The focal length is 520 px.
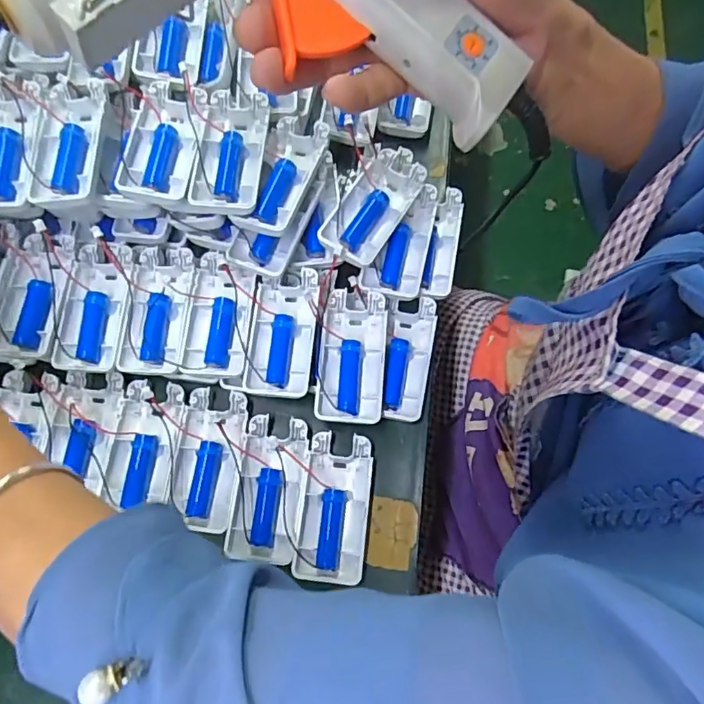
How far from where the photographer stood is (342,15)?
0.21 meters

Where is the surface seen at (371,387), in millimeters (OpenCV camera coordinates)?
(14, 25, 367)

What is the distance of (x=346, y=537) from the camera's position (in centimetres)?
35.0

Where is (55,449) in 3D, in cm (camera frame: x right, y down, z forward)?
(-20.3, 6.7, 35.3)

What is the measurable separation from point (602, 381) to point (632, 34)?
1.87 metres

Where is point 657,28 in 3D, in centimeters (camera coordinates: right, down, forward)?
(77.8, -82.3, 131.4)

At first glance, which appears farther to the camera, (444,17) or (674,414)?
(444,17)

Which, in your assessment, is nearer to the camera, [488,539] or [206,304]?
[206,304]

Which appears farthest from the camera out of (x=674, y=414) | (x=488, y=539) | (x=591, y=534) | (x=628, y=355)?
(x=488, y=539)

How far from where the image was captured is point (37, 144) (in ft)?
1.16

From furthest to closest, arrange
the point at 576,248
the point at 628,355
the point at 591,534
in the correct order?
1. the point at 576,248
2. the point at 591,534
3. the point at 628,355

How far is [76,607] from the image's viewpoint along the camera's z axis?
0.18 metres

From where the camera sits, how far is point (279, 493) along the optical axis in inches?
13.89

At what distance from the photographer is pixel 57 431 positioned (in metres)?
0.36

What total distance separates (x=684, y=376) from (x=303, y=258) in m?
0.27

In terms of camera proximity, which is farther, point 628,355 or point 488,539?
point 488,539

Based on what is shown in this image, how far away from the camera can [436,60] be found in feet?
0.70

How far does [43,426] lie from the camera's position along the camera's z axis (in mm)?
359

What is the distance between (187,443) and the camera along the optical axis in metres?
0.36

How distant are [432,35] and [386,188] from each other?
19.2 cm

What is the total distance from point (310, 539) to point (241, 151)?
273mm

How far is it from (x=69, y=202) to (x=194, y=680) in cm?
29.9

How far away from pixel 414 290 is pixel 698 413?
0.23 metres
